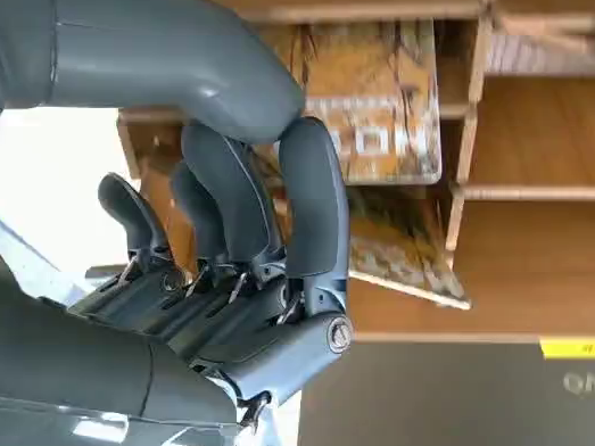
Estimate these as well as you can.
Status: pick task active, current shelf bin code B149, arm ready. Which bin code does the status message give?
B149
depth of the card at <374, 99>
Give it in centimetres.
14.5 cm
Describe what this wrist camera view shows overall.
A dark grey robotic hand with jointed, padded fingers fills the left side of the view. Behind it is a brown wooden shelf unit with compartments, holding flat printed pieces in brown and gold tones. A grey surface with a yellow label is at the lower right.
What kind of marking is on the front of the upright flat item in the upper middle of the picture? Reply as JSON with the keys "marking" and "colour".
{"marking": "large block lettering over a printed picture", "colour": "white lettering on brown and gold"}
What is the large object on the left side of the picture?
A robotic hand
